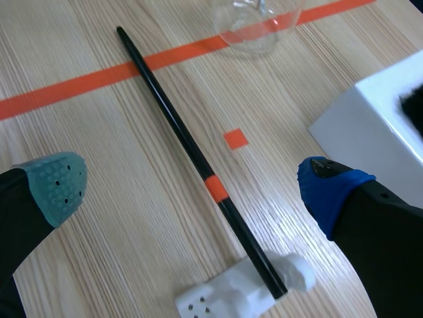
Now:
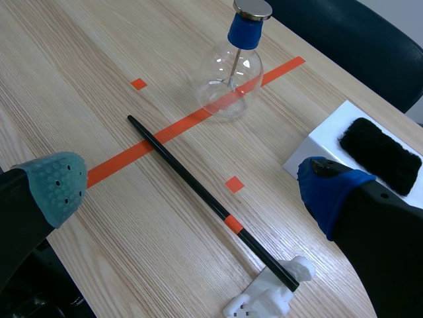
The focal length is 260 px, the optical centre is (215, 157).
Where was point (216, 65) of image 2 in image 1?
out of view
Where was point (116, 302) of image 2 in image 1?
[41, 254]
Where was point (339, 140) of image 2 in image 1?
[402, 100]
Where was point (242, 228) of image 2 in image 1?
[227, 198]
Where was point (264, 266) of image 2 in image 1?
[246, 255]
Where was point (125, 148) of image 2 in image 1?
[104, 67]
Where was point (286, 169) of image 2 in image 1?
[311, 133]
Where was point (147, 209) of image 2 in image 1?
[111, 147]
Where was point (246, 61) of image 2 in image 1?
out of view
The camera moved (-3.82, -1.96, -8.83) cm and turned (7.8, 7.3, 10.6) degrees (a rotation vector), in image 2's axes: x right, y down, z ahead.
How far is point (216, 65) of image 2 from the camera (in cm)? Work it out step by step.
Match in image 1: out of view, so can't triangulate
Depth by eye: about 34.5 cm
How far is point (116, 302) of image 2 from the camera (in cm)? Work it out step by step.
Match in image 1: (41, 254)
Lens distortion: small
With the camera's turn undone = (41, 254) rotated by (-7.8, -7.3, -10.6) degrees = (1, 350)
Shift in x = 1 - 116 = -115 px
Pixels from centre = 1 - 215 = -214 px
Depth = (focal length * move right - pixels from centre * move ahead) / shift = (260 * (-3.82) - (-214) * (-8.83)) / (-115) = (-993.2 - 1889.62) / (-115) = -2882.82 / (-115) = 25.1 cm
